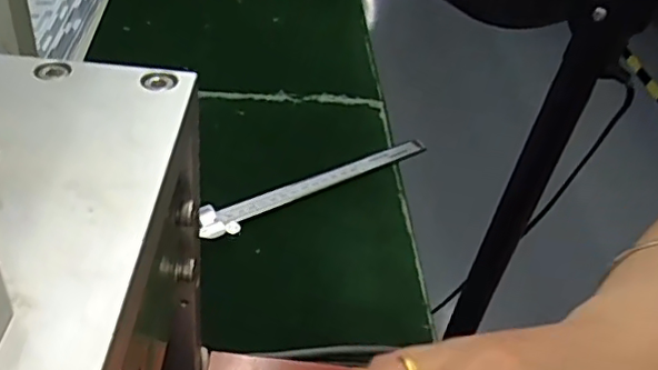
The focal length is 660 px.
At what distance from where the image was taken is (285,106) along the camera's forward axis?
62.0cm

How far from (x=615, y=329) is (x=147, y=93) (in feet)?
0.62

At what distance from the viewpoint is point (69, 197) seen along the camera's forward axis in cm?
13.9

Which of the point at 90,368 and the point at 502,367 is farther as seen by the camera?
the point at 502,367

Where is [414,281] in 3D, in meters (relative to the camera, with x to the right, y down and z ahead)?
(0.059, 0.070, 0.472)

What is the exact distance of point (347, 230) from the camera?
50.5 centimetres

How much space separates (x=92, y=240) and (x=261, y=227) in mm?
360

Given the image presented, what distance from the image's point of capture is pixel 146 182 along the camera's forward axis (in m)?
0.14

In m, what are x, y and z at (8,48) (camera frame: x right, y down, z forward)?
(-0.228, -0.097, 0.450)

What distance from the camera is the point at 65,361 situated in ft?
0.35

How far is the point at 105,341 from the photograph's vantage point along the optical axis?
11.2 cm

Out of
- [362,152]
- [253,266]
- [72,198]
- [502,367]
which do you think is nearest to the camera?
[72,198]

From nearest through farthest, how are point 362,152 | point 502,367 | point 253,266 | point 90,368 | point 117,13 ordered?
point 90,368 < point 502,367 < point 253,266 < point 362,152 < point 117,13

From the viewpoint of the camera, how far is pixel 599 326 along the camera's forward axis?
0.829ft

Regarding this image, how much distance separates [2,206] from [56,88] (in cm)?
4.7

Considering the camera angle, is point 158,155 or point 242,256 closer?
point 158,155

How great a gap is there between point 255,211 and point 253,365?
238mm

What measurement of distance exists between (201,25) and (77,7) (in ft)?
0.44

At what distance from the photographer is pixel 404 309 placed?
1.485ft

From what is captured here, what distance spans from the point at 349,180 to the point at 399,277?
0.10 metres

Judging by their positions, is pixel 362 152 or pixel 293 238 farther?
pixel 362 152

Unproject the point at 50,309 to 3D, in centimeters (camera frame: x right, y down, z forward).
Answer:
(-5.2, 2.3, 11.5)

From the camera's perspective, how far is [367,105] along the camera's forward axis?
0.63 metres
